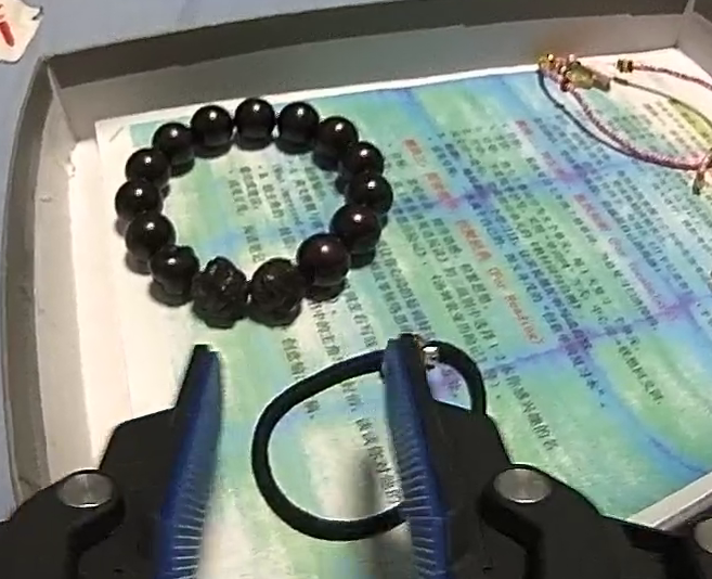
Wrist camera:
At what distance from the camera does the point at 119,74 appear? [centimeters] 20.6
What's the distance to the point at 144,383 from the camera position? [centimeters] 15.6
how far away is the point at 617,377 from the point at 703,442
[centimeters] 3.1
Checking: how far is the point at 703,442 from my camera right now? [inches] 6.2
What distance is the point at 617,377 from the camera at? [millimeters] 170
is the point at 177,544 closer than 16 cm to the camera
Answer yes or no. Yes.
